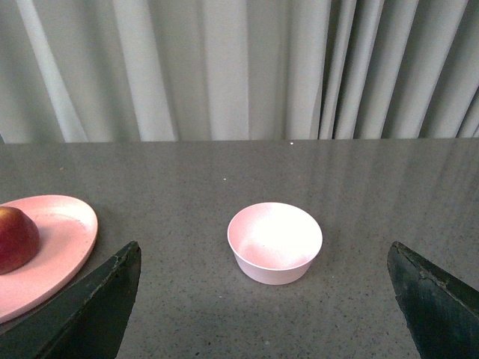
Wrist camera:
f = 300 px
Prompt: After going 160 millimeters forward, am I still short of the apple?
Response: yes

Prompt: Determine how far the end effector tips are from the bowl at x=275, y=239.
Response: 350 millimeters

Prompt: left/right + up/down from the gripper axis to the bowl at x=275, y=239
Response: right 43 millimeters, then down 224 millimeters

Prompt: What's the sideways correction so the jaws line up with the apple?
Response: left 298 millimeters

